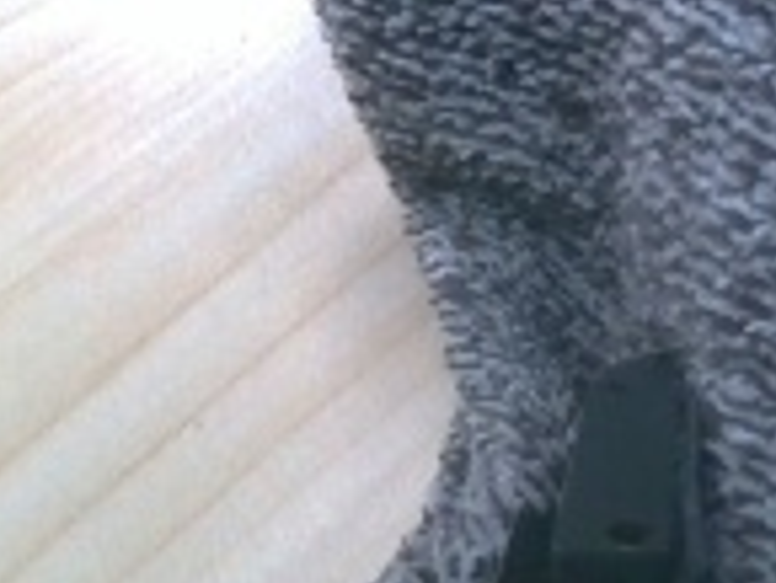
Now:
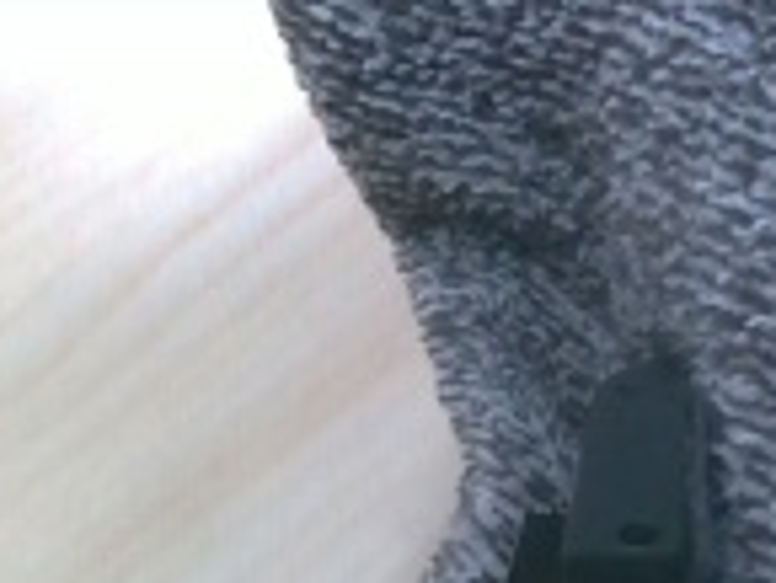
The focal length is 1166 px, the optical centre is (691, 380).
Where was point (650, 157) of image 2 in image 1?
moved
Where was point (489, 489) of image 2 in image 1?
moved
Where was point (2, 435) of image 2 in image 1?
out of view
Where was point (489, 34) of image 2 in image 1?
moved
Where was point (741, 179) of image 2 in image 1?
moved
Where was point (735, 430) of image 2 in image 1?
moved
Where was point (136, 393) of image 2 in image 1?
out of view
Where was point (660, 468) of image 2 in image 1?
on the gripper
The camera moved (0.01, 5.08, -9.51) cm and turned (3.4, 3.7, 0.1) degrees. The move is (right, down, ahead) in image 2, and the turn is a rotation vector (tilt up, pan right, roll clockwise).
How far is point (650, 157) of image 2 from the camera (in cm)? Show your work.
In image 1: it moved, so can't triangulate
Estimated depth ≈ 8.4 cm
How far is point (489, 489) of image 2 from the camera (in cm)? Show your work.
In image 1: it moved, so can't triangulate
Estimated depth ≈ 9.6 cm
